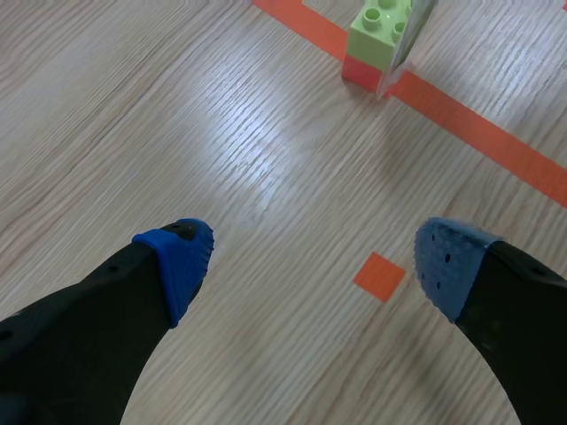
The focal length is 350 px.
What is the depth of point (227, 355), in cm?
17.1
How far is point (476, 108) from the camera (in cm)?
19.6
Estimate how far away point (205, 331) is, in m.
0.17
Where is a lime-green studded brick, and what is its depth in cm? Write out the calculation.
Location: (375, 33)
Endpoints: (356, 19), (399, 37)
Size in the image = sqrt((399 - 356)**2 + (37 - 19)**2) = 47 px
Physical size ~ 2.3 cm
Depth = focal length * physical size / size in the image = 350 * 2.3 / 47 = 17.1 cm
